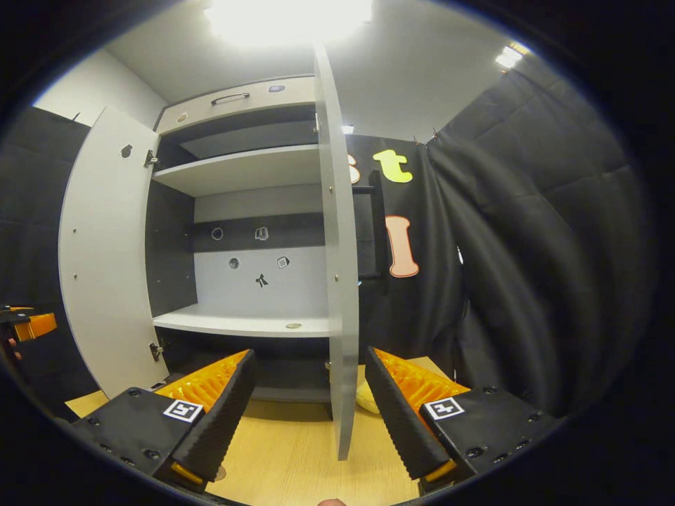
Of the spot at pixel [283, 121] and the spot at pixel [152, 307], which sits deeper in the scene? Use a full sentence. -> Ranking the spot at pixel [283, 121] and the spot at pixel [152, 307] by depth, the farther comes out as the spot at pixel [283, 121].
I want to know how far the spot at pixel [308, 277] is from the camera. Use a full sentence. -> Along the camera's viewing axis, the spot at pixel [308, 277] is 73 cm out.
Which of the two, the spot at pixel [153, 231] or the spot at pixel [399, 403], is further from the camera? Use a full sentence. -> For the spot at pixel [153, 231] versus the spot at pixel [399, 403], the deeper object is the spot at pixel [153, 231].
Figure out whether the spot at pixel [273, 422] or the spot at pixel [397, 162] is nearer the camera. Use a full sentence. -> Between the spot at pixel [273, 422] and the spot at pixel [397, 162], the nearer to the camera turns out to be the spot at pixel [273, 422].
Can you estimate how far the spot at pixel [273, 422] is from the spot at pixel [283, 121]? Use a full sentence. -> Taking depth into account, the spot at pixel [283, 121] and the spot at pixel [273, 422] are 98 cm apart.
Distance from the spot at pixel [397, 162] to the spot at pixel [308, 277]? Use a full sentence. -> A string stretched from the spot at pixel [308, 277] to the spot at pixel [397, 162] would measure 87 cm.
